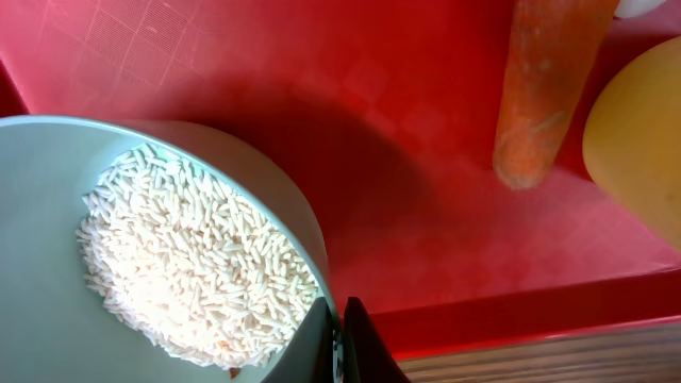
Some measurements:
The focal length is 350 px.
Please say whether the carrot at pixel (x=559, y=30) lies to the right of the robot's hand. Yes
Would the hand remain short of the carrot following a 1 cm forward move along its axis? Yes
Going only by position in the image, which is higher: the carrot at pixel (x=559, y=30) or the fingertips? The carrot at pixel (x=559, y=30)
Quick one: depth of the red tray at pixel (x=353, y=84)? 11.7 cm
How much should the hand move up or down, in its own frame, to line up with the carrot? Up: 7.1 cm
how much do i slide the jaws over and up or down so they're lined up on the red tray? Right: 0.5 cm, up: 5.4 cm
